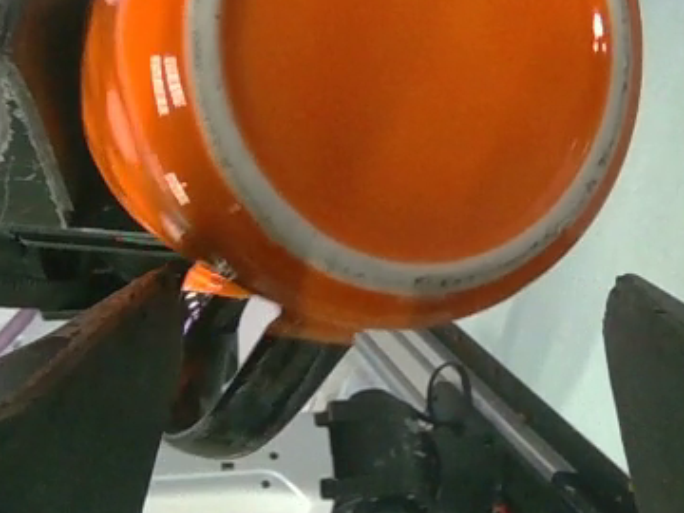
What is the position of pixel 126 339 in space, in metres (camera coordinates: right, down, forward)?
(-0.031, 0.012, 0.122)

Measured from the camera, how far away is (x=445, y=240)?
112 mm

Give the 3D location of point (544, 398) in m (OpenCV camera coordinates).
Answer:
(0.150, 0.103, 0.603)

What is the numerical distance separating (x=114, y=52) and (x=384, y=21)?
1.41 inches

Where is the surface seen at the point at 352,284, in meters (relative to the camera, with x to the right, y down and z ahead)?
(0.002, 0.003, 0.109)

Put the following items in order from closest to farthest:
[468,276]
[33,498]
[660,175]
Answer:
[33,498], [468,276], [660,175]

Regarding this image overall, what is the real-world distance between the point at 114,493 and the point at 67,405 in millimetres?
24

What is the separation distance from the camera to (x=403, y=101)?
4.28 inches

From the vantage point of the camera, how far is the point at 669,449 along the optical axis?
11.3 centimetres

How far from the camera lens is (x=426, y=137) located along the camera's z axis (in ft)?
0.36

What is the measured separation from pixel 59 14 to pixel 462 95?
84 millimetres

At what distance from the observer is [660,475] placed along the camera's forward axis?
0.384 ft

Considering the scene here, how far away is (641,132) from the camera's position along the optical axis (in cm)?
55.8

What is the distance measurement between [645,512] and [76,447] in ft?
0.27

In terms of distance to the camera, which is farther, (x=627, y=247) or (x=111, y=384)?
(x=627, y=247)

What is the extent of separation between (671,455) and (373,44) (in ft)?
0.23

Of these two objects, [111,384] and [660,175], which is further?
[660,175]

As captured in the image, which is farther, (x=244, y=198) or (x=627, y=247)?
(x=627, y=247)

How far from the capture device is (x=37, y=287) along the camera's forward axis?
0.30 m

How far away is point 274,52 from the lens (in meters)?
0.10

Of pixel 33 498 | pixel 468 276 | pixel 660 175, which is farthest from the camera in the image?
pixel 660 175

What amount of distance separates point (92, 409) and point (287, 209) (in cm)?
3.6

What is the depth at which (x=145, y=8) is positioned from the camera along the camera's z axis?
4.02 inches
